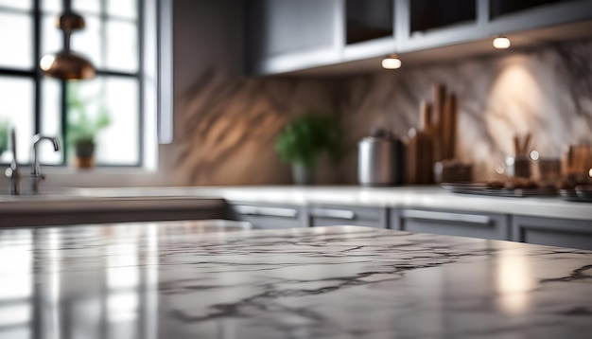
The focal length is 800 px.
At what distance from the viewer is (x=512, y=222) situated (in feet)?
7.94

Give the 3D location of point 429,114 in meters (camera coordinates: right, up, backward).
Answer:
(0.64, 0.26, -3.81)

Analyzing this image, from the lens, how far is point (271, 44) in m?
4.03

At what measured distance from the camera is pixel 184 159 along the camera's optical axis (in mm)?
4176

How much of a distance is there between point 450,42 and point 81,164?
75.7 inches

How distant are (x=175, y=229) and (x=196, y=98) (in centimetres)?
261

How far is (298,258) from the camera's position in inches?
39.9

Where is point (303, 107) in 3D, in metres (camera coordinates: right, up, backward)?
(0.04, 0.35, -4.50)

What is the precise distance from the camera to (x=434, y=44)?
10.2 ft

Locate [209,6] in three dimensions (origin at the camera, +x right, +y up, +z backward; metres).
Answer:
(-0.45, 0.86, -4.21)

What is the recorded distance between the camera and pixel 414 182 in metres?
3.83

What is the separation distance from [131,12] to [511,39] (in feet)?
7.03

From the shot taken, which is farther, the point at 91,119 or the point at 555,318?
the point at 91,119

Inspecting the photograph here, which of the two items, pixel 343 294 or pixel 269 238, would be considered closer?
pixel 343 294

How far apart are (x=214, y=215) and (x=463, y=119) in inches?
48.9

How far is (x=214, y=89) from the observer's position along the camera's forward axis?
423 centimetres

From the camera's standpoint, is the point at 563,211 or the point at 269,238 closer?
the point at 269,238

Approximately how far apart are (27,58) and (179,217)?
1223 mm

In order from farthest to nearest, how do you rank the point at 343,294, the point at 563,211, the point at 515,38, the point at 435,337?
the point at 515,38
the point at 563,211
the point at 343,294
the point at 435,337

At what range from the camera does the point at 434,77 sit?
3.86 meters

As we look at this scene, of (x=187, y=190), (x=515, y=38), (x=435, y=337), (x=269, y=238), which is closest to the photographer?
(x=435, y=337)

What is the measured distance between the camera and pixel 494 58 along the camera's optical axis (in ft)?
11.7

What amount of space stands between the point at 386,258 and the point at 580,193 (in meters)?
1.38
